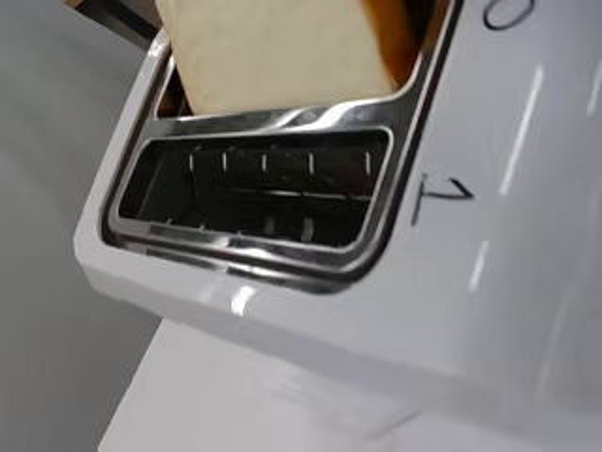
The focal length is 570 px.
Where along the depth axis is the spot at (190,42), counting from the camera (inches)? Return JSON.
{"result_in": 9.2}
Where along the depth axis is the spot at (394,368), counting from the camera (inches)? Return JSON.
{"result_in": 5.5}
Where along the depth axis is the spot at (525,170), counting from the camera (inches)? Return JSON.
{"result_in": 5.3}
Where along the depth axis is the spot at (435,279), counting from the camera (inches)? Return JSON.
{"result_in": 5.4}
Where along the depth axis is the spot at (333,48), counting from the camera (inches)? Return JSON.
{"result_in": 7.3}
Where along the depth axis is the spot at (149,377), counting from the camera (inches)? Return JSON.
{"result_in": 21.5}
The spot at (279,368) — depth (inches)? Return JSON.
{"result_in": 16.7}
